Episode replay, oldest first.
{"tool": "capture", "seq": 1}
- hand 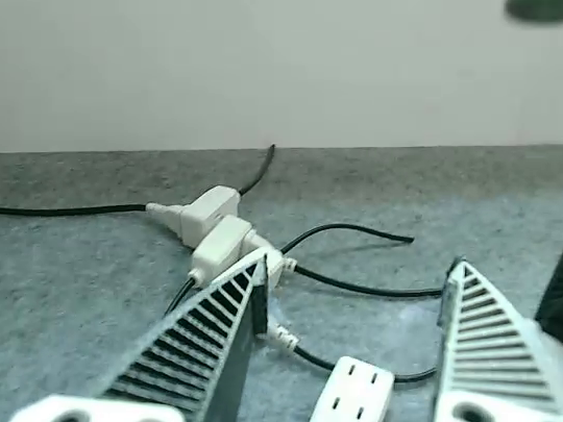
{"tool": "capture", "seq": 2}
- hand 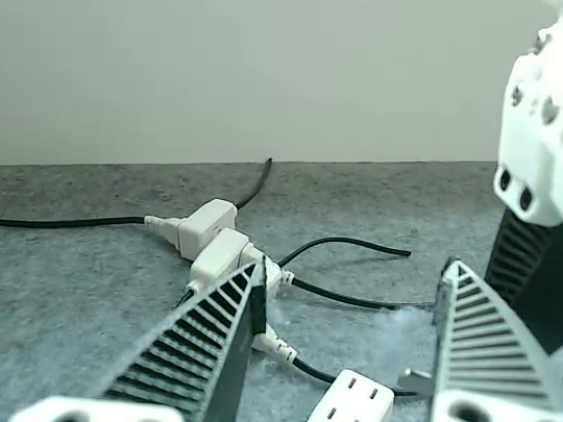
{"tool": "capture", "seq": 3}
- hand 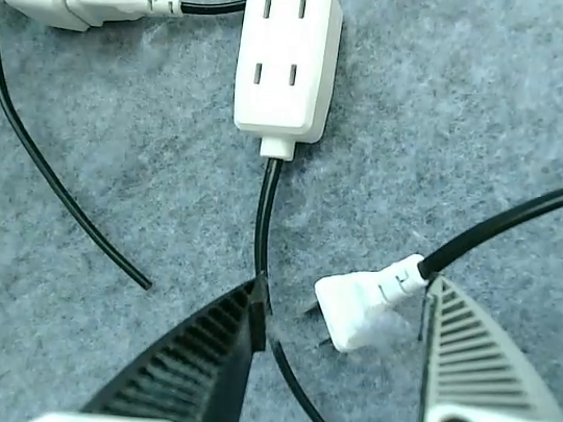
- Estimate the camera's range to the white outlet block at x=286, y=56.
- 16.5 cm
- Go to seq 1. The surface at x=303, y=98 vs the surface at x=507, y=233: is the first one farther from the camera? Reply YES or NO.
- YES
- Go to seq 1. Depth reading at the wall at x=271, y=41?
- 43.2 cm
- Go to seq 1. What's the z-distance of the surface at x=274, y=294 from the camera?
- 31.1 cm
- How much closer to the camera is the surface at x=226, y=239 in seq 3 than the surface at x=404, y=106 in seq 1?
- 30.2 cm
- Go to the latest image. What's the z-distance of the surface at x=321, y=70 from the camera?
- 16.4 cm
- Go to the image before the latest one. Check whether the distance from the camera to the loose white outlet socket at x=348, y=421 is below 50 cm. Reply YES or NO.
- YES
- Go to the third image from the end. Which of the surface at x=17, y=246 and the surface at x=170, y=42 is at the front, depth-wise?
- the surface at x=17, y=246
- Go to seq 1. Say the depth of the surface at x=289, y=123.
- 48.0 cm
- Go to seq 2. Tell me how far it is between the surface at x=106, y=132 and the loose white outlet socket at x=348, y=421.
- 33.9 cm
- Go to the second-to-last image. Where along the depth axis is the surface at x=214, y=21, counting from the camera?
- 41.2 cm
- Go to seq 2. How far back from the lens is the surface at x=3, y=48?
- 38.7 cm
